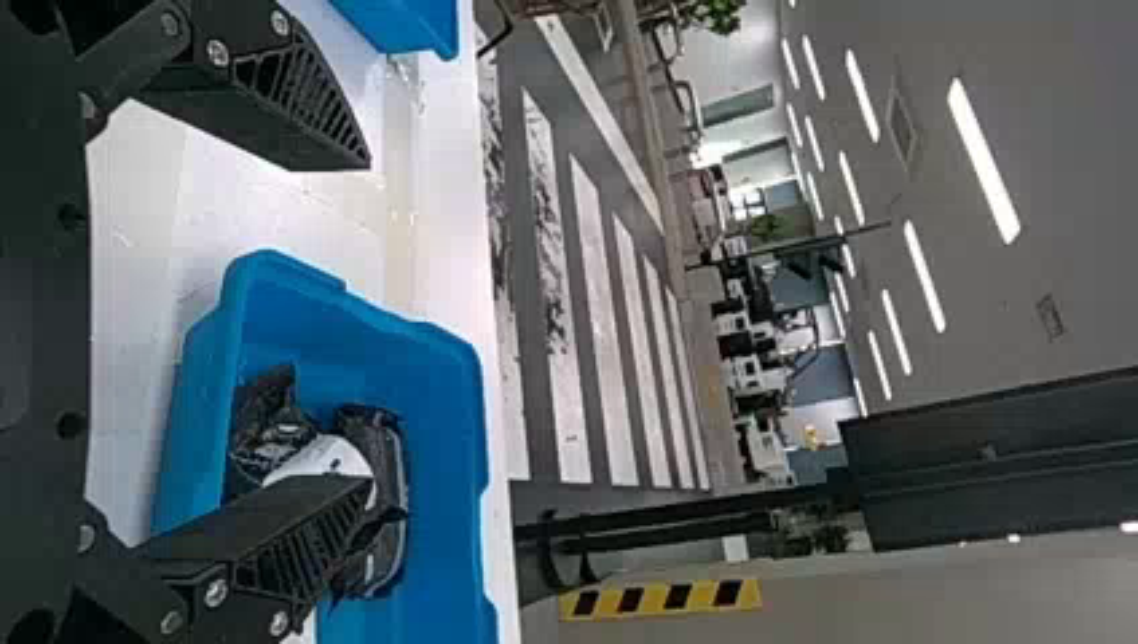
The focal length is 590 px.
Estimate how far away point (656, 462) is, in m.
4.358
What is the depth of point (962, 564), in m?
1.932
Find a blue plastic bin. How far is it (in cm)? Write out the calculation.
Position in the image: (403, 25)
Endpoints: (358, 29), (457, 29)
Apparent size = 457 - 358 = 99 px
True size ≈ 10.2 cm
Distance from the camera = focal length * true size / apparent size = 590 * 10.2 / 99 = 60.8 cm
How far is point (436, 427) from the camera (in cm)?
47.3
